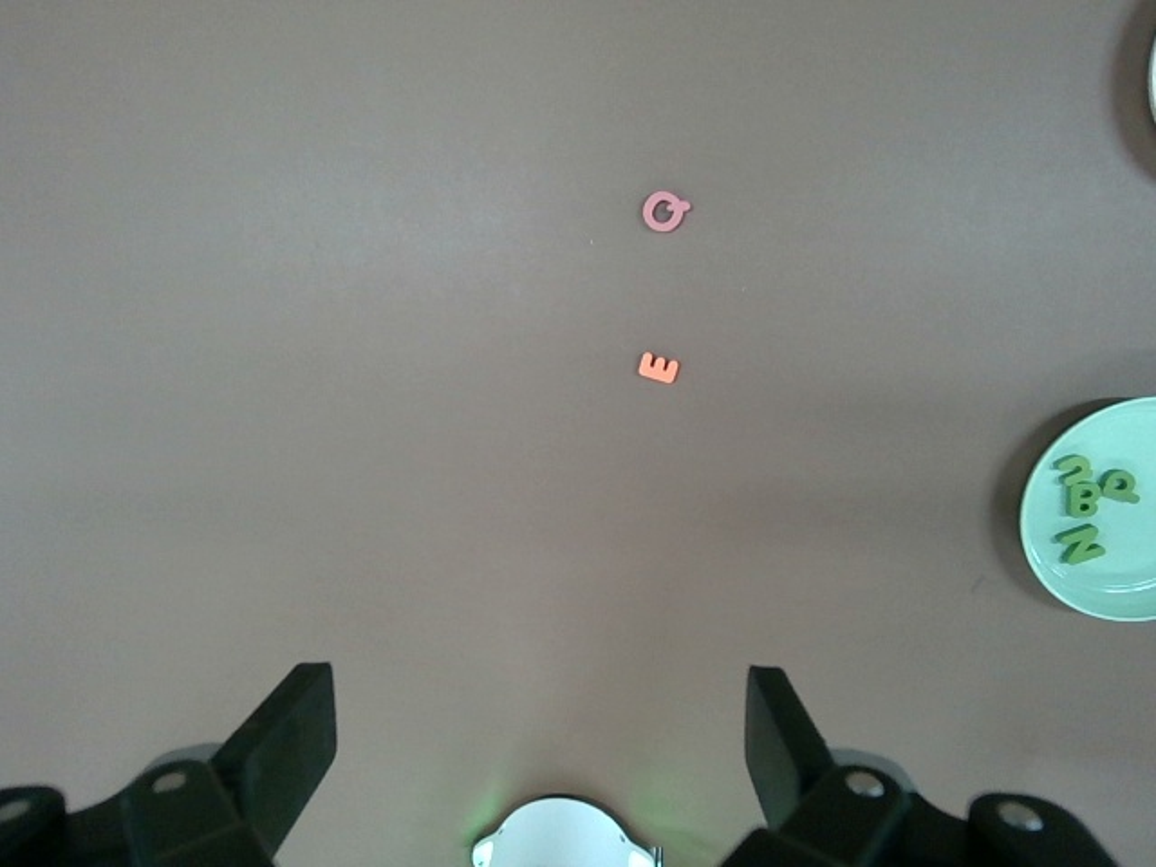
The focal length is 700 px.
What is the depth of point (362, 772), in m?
0.73
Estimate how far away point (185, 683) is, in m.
0.73
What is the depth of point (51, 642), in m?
0.73
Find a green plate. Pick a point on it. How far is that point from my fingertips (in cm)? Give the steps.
Where the fingertips would meet: pixel (539, 705), depth ≈ 16.4 cm
Green plate: pixel (1129, 578), depth ≈ 62.2 cm
Forward = object depth - fingertip depth = 62.2 - 16.4 = 45.8 cm
Right of the fingertips ≈ 50.0 cm
Down from the fingertips ≈ 6.1 cm
Distance = √(forward² + right² + down²) = √(45.8² + 50.0² + 6.1²) = 68.1 cm
